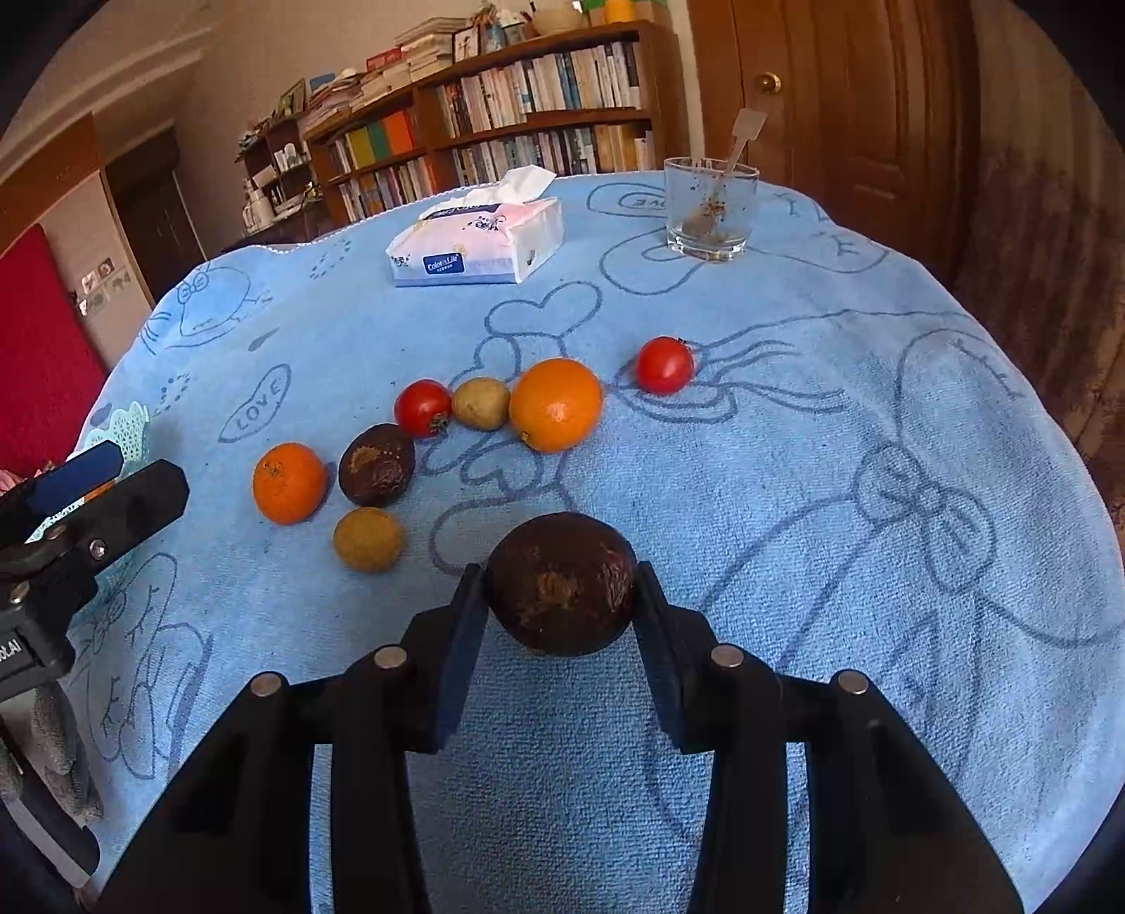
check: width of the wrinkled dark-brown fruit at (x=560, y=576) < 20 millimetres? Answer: No
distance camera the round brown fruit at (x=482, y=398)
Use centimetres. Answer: ~19.1 centimetres
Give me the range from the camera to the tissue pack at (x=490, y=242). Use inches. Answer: ~10.9 inches
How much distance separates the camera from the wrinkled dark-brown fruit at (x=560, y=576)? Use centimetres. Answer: ~10.4 centimetres
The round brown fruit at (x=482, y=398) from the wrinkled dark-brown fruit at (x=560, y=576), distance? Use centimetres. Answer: ~10.9 centimetres
